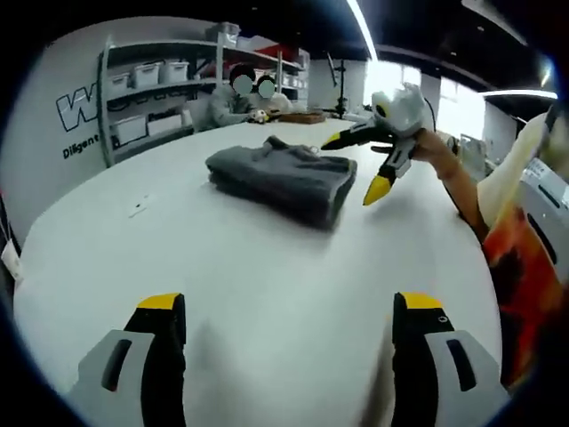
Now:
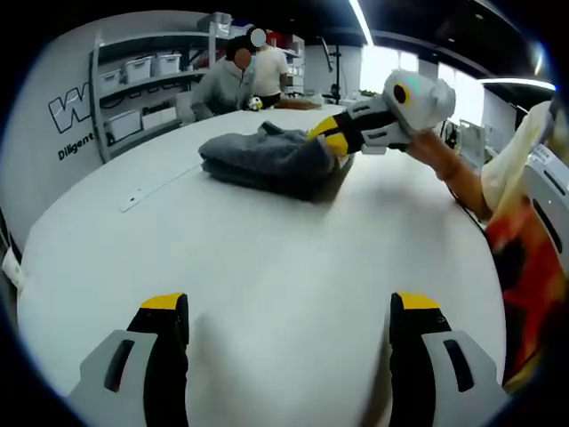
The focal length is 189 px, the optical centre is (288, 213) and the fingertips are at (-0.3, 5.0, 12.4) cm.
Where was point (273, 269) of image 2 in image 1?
[276, 279]
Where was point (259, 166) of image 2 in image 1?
[264, 180]
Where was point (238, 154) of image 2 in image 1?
[244, 167]
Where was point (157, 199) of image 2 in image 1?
[163, 207]
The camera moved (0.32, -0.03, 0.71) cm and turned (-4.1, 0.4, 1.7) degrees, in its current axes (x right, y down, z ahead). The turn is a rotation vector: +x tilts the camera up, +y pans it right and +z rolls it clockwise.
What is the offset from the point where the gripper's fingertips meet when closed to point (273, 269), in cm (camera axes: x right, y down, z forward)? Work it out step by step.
Match in image 1: (276, 279)
Lens distortion: small
Without the rotation = (276, 279) rotated by (4.1, -0.4, -1.7) degrees = (277, 265)
Disparity in x = 277 - 273 = 4 px, too small to triangulate
Depth ≈ 16.7 cm
Right of the camera ≈ -1.4 cm
Down from the camera ≈ 5.2 cm
Offset = (right, down, depth) - fingertips = (-1.4, 5.2, 16.7) - (-0.3, 5.0, 12.4) = (-1.1, 0.2, 4.3) cm
Between the fingers? no
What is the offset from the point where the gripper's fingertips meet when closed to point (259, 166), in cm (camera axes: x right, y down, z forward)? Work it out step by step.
Match in image 1: (264, 180)
Lens distortion: small
Without the rotation = (264, 180) rotated by (4.1, -0.4, -1.7) degrees = (261, 167)
Disparity in x = 261 - 259 = 2 px, too small to triangulate
Depth ≈ 26.7 cm
Right of the camera ≈ -4.2 cm
Down from the camera ≈ -6.8 cm
Offset = (right, down, depth) - fingertips = (-4.2, -6.8, 26.7) - (-0.3, 5.0, 12.4) = (-3.9, -11.8, 14.3) cm
Between the fingers? no
